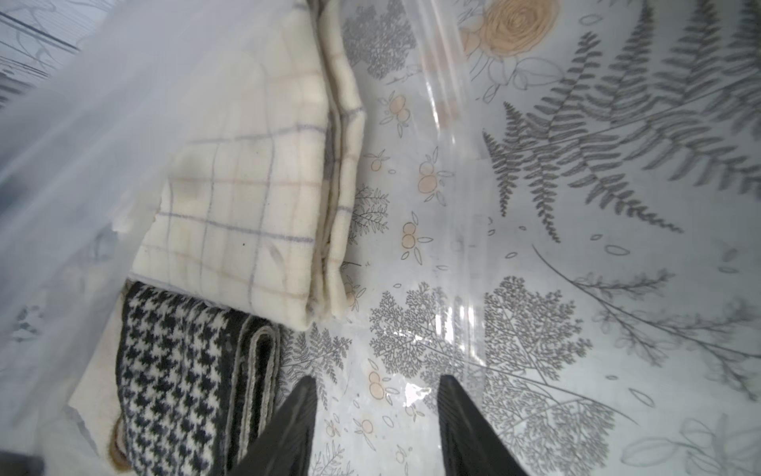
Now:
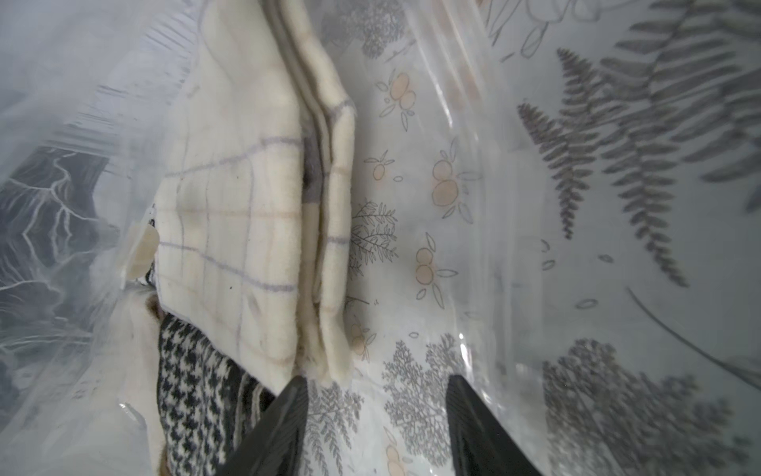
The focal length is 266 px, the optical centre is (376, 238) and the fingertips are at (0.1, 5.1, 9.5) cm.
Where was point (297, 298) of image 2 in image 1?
[314, 249]
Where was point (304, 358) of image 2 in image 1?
[312, 299]
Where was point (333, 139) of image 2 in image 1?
[347, 134]
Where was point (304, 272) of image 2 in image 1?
[318, 231]
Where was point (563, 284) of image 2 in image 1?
[499, 244]
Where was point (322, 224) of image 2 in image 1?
[331, 197]
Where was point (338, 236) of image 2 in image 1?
[347, 205]
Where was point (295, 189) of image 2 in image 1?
[321, 166]
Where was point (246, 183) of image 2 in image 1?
[266, 158]
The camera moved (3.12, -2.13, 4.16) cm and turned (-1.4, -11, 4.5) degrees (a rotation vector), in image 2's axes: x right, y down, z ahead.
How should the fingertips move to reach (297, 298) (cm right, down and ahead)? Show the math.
Match in image 1: (314, 249)
Lens distortion: small
Corrected for the turn = (314, 249) rotated by (1.4, 11, -4.5) degrees = (367, 245)
Parallax in x = 367 - 297 = 70 px
Pixels from centre = 367 - 376 = -9 px
Depth = (focal length × move right - pixels from centre × move ahead) / parallax = (266 × 3.12 - (-9) × 4.16) / 70 = (829.92 - (-37.44)) / 70 = 867.36 / 70 = 12.4 cm
Right of the camera ≈ -3.7 cm
Down from the camera ≈ 2.6 cm
Offset = (right, down, depth) - fingertips = (-3.7, 2.6, 12.4) - (0.1, 5.1, 9.5) = (-3.8, -2.5, 2.9) cm
If I closed now, would that point be between the fingertips? no
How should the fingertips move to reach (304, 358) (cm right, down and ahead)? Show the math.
Match in image 1: (312, 299)
Lens distortion: small
Corrected for the turn = (312, 299) rotated by (1.4, 11, -4.5) degrees = (369, 293)
Parallax in x = 369 - 304 = 65 px
Pixels from centre = 369 - 376 = -7 px
Depth = (focal length × move right - pixels from centre × move ahead) / parallax = (266 × 3.12 - (-7) × 4.16) / 65 = (829.92 - (-29.12)) / 65 = 859.04 / 65 = 13.2 cm
Right of the camera ≈ -3.6 cm
Down from the camera ≈ 5.6 cm
Offset = (right, down, depth) - fingertips = (-3.6, 5.6, 13.2) - (0.1, 5.1, 9.5) = (-3.7, 0.5, 3.7) cm
If I closed now, would that point be between the fingertips? no
